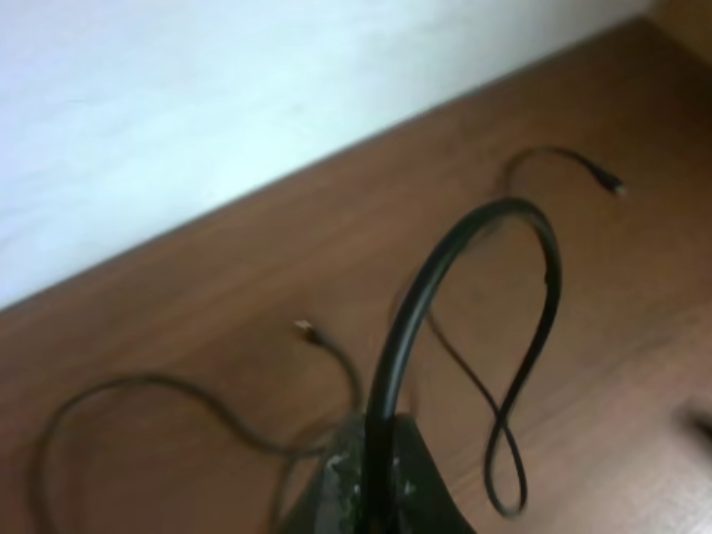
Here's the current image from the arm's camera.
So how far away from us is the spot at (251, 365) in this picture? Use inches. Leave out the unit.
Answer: 19.9
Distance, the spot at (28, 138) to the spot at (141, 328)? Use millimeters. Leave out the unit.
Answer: 210
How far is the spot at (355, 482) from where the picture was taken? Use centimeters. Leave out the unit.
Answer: 6.6
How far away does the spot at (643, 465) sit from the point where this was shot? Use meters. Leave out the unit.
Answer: 0.451
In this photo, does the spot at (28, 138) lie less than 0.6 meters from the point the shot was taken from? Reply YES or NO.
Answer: YES
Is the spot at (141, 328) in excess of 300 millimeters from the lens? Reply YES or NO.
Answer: YES
